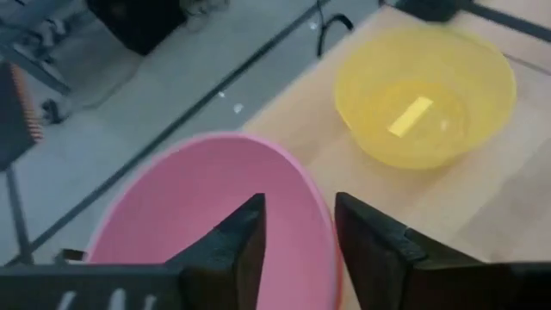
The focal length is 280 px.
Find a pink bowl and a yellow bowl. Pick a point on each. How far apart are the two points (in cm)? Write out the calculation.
Pink bowl: at (159, 226), depth: about 20.5 cm
Yellow bowl: at (425, 91), depth: about 23.9 cm
Offset across the image: about 24.1 cm
Depth offset = 23.9 - 20.5 = 3.4 cm
Total distance = sqrt(offset across the image^2 + depth offset^2) = sqrt(24.1^2 + 3.4^2) = 24.3 cm
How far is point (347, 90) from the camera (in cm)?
25.5
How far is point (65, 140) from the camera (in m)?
1.916
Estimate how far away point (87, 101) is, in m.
2.015
